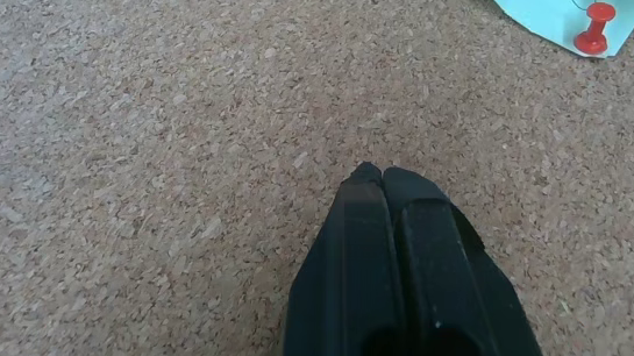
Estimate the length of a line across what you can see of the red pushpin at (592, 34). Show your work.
Real size ≈ 1.4 cm
Edges: (588, 53), (601, 2)
Apparent size = sqrt((601 - 588)^2 + (53 - 2)^2) = 53 px
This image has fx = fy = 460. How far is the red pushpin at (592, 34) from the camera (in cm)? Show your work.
Distance = focal length * real size / apparent size = 460 * 1.4 / 53 = 12.2 cm
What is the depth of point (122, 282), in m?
0.094
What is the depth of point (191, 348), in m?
0.088
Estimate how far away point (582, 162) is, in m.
0.109
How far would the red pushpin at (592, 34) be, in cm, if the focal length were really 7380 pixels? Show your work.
Distance = focal length * real size / apparent size = 7380 * 1.4 / 53 = 194.9 cm
